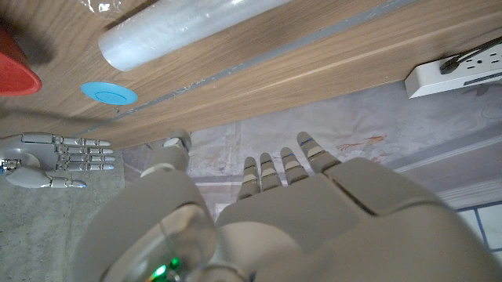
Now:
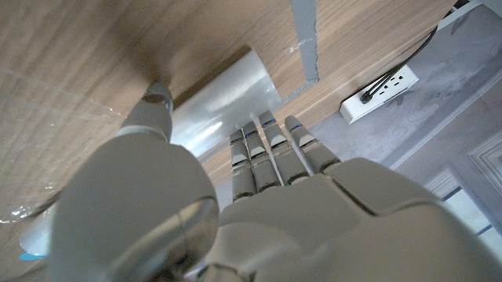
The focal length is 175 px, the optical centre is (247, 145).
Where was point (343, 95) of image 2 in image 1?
[422, 55]
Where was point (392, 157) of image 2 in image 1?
[440, 148]
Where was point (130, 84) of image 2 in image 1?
out of view
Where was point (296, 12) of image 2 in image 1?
out of view
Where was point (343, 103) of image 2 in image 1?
[416, 68]
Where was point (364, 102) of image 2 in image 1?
[443, 71]
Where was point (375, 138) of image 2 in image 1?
[431, 122]
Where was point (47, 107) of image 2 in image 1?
out of view
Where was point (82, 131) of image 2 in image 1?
out of view
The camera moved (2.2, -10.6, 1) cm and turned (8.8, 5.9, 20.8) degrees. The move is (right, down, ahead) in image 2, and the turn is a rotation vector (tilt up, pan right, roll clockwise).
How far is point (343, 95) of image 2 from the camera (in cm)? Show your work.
Same point in image 1: (422, 55)
Lens distortion: small, but non-square pixels can throw off triangulation
Depth by eye ≈ 37.7 cm
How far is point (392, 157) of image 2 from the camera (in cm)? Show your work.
Same point in image 1: (440, 148)
Lens distortion: small
Corrected for the turn = (440, 148) rotated by (-8.8, -5.9, -20.8) degrees = (397, 114)
Disparity in y = 114 - 157 = -43 px
Pixels from centre = 114 - 145 = -31 px
Depth = (focal length * move down - pixels from centre * move ahead) / disparity = (175 * (-10.6) - (-31) * 1) / (-43) = (-1855 - (-31)) / (-43) = -1824 / (-43) = 42.4 cm
